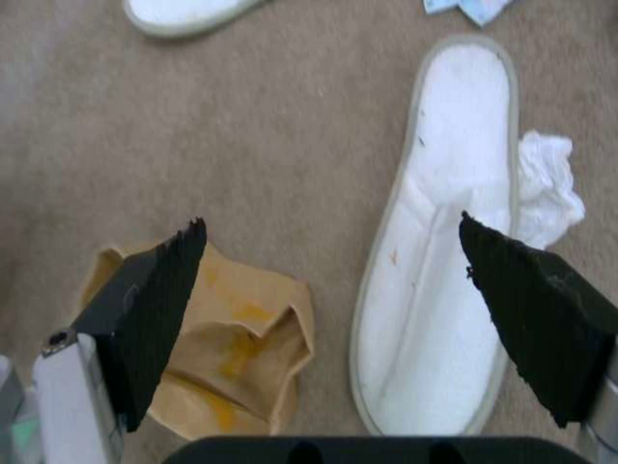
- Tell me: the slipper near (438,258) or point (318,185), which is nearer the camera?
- That would be the slipper near (438,258).
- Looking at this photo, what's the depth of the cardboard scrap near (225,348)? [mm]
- Looks like 257 mm.
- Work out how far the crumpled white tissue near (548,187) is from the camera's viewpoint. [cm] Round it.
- Estimated at 24 cm.
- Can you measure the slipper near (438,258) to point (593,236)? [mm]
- approx 141 mm
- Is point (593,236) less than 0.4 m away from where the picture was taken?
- yes
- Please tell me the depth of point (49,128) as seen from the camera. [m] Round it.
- Maybe 0.38 m.
